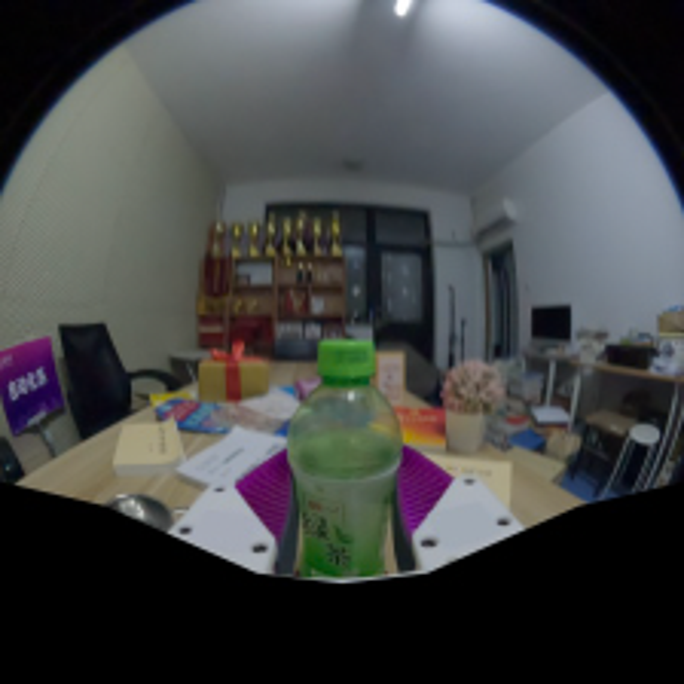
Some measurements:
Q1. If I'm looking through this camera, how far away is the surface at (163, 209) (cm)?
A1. 178.2

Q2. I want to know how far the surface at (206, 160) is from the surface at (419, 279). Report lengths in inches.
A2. 127.7

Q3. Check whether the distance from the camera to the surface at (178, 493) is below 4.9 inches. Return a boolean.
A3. false

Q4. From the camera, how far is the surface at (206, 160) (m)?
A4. 2.283

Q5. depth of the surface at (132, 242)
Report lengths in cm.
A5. 147.0

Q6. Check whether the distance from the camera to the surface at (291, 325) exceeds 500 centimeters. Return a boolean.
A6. false

